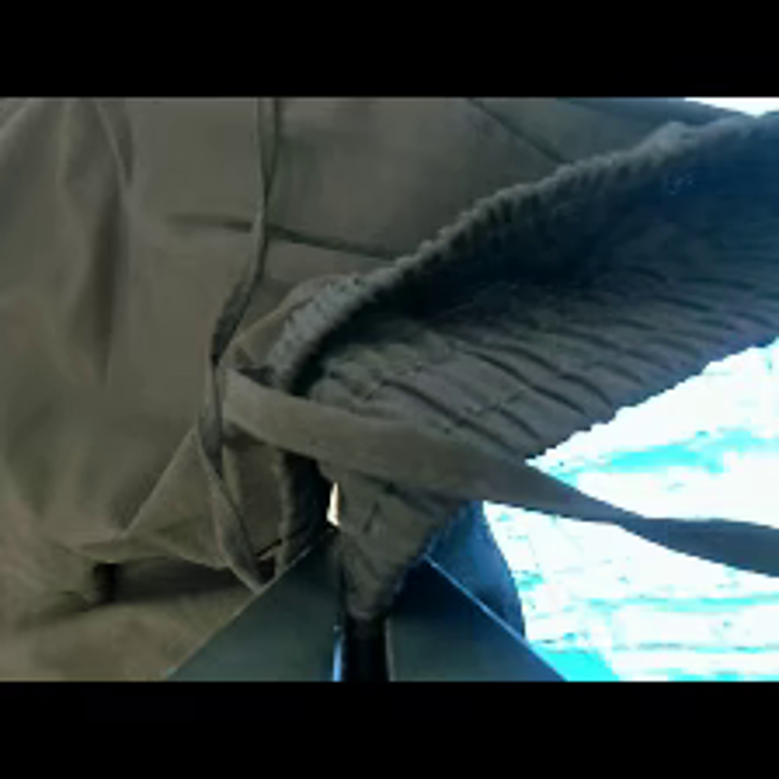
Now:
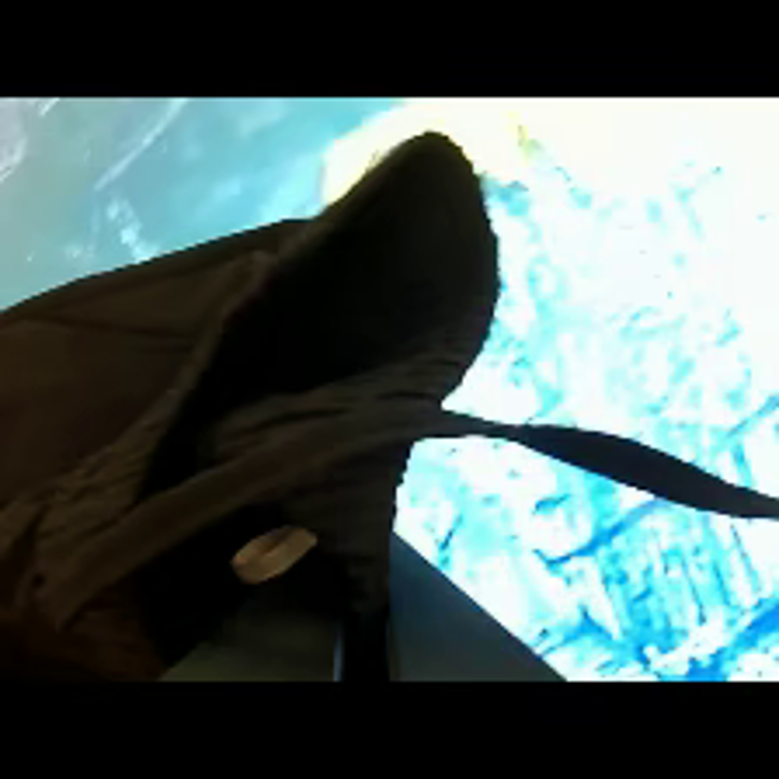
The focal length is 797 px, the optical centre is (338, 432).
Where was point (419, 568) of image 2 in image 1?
on the gripper
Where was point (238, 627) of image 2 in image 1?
on the gripper
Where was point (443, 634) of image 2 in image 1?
on the gripper
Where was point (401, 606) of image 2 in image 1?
on the gripper
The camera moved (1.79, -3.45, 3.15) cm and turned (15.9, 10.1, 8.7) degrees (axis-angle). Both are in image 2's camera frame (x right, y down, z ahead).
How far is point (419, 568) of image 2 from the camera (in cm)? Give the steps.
Same point in image 1: it moves with the camera, so can't triangulate
Estimated depth ≈ 13.8 cm
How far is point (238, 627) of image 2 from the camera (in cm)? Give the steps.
Same point in image 1: it moves with the camera, so can't triangulate
Estimated depth ≈ 11.2 cm
